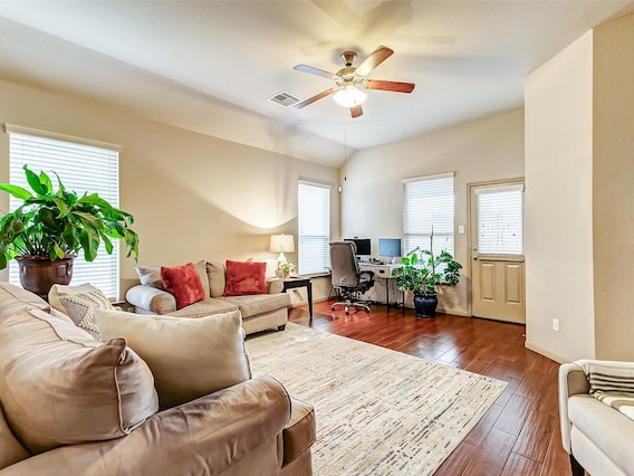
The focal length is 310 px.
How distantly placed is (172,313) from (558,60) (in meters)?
4.62

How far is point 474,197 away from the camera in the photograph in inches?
186

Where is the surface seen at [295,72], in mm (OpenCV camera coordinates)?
(-223, -1735, 3274)

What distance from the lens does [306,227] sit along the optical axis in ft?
19.5

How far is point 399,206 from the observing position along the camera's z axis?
18.5ft

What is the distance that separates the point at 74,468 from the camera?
746mm

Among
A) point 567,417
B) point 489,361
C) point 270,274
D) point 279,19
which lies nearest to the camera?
point 567,417

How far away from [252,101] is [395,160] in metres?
2.83

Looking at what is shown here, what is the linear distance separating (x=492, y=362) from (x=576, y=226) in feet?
4.99

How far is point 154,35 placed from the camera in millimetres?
2683

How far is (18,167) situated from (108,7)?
1.86 meters

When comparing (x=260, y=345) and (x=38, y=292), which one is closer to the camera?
(x=38, y=292)

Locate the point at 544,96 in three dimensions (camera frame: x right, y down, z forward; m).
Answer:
(2.36, -1.46, 3.15)

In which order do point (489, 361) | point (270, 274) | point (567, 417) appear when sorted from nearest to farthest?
point (567, 417) < point (489, 361) < point (270, 274)

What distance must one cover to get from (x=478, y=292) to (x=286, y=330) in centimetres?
296

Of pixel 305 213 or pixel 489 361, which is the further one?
pixel 305 213

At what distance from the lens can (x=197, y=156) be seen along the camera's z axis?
14.5ft

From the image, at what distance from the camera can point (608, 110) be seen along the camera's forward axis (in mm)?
2525

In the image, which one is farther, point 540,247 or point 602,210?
point 540,247

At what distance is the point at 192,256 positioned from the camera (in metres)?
4.37

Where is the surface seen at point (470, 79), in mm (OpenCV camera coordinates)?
(1720, -1764, 3427)

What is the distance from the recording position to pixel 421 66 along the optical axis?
3.16 m

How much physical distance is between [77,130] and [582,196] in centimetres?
508
